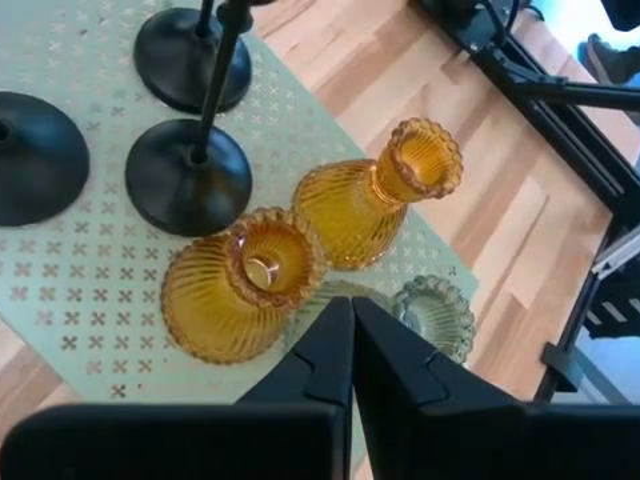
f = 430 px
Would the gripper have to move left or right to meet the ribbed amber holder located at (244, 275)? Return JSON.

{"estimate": "left"}

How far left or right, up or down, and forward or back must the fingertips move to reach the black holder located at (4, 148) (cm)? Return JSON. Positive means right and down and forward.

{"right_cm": -15.3, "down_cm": -2.9, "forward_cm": 10.4}

